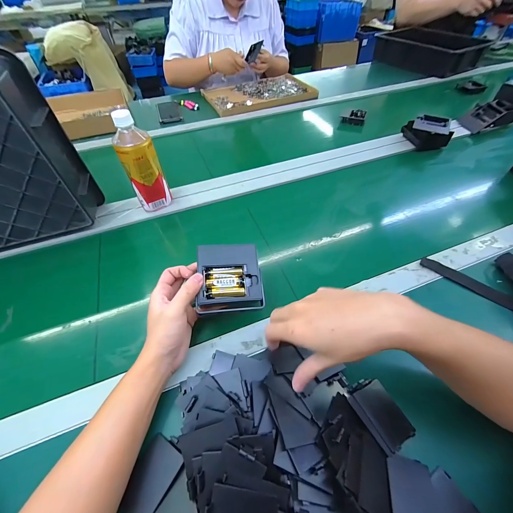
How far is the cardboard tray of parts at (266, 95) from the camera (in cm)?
95.4
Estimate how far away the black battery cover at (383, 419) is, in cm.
28.2
